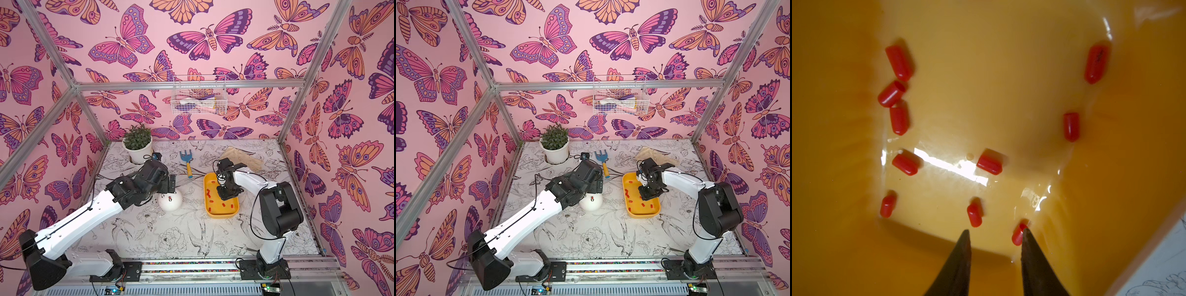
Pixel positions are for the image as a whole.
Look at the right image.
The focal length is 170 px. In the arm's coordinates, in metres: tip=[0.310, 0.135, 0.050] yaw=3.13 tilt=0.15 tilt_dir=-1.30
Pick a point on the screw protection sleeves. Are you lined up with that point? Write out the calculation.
Screw protection sleeves: at (989, 165)
Where the gripper would land: (998, 195)
Gap right in the picture ≈ -0.006 m
Gap up in the picture ≈ 0.026 m
Picture right, in the arm's axes = (cos(yaw), sin(yaw)) = (cos(3.13), sin(3.13)) = (-1.000, 0.012)
Picture up, in the arm's axes = (-sin(yaw), cos(yaw)) = (-0.012, -1.000)
Move = gap right × picture right + gap up × picture up = -0.006 × (-1.000, 0.012) + 0.026 × (-0.012, -1.000) = (0.006, -0.026) m
Target = tip + move = (0.310, 0.135) + (0.006, -0.026) = (0.316, 0.109) m
Length of the move = √(0.006² + (-0.026)²) = 0.027 m
Lined up (within 0.02 m)? 0.027 ≥ 0.02, so no
